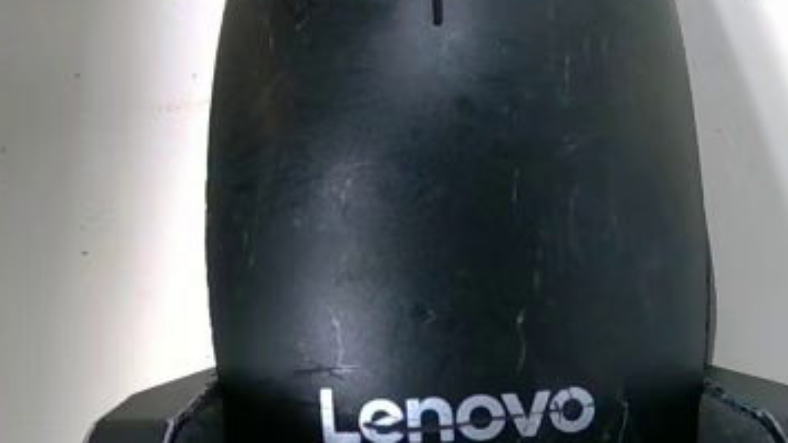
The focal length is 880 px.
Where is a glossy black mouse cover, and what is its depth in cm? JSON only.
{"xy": [457, 228], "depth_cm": 8.4}
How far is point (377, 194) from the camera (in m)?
0.086
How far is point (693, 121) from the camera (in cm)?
9.9
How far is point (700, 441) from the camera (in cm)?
8.6
